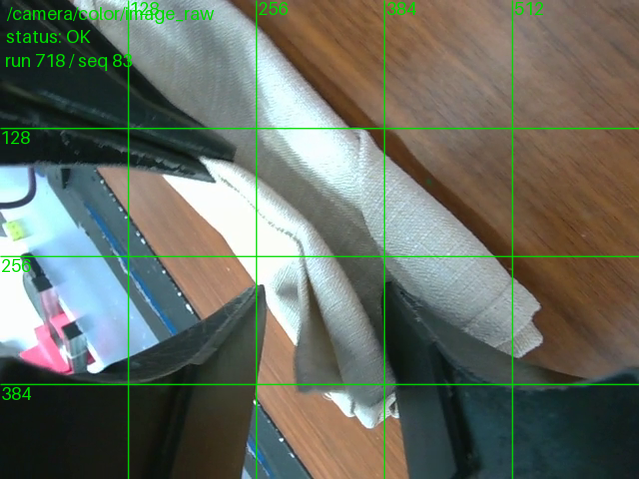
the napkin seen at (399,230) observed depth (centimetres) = 12
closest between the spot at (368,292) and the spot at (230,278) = spot at (368,292)
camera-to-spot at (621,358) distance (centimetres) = 11
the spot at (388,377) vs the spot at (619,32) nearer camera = spot at (619,32)
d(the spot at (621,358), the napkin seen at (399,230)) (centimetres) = 7
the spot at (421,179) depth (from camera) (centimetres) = 13
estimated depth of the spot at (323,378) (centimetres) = 14
